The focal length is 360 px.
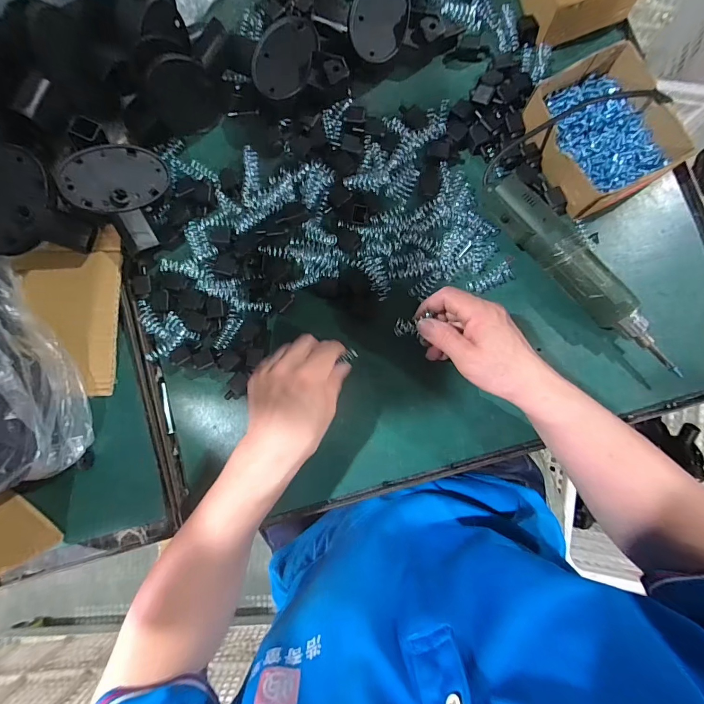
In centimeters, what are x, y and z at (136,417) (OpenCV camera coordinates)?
(-23.8, 7.3, 38.8)

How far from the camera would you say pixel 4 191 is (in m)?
0.336

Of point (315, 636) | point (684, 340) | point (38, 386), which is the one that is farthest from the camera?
point (684, 340)

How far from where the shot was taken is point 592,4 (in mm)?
373

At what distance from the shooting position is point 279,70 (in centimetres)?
38.1

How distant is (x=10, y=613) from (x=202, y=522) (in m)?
1.400

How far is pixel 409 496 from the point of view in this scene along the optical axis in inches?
16.81

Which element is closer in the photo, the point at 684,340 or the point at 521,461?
the point at 684,340

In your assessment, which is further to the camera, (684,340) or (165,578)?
(684,340)

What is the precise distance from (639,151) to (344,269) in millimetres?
330

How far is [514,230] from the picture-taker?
372 mm

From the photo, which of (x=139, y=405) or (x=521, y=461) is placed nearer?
(x=139, y=405)

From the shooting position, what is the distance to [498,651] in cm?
21.6

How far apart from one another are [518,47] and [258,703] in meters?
0.650

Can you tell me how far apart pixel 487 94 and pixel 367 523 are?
47.9 centimetres

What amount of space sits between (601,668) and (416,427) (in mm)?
213

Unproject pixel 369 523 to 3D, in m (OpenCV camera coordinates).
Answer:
(0.018, 0.180, 0.375)

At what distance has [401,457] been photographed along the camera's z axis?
0.375 m

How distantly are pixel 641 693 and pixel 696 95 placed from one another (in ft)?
3.375

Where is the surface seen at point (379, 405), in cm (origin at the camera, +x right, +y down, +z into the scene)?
(2.9, 5.8, 38.5)

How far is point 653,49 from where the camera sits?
102.8cm

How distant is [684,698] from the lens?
189 mm

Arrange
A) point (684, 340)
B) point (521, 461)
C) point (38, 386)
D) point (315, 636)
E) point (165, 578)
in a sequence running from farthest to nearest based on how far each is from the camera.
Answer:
point (521, 461) → point (684, 340) → point (38, 386) → point (165, 578) → point (315, 636)
